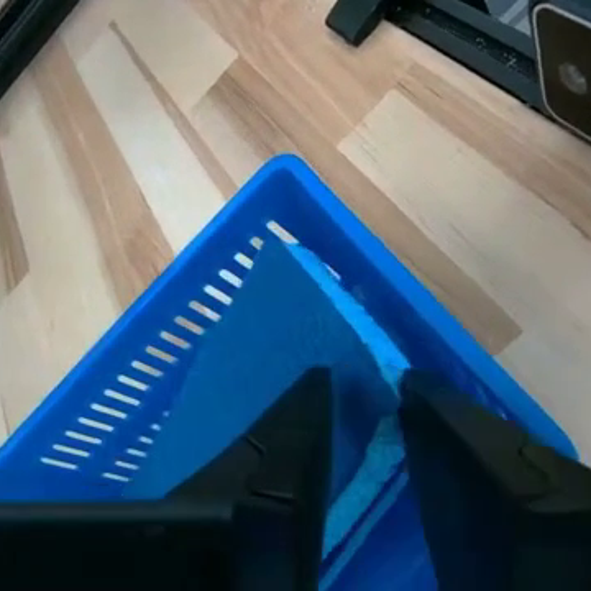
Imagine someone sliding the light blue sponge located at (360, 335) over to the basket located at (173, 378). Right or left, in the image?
left
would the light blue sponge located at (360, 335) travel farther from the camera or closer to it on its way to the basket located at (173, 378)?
farther
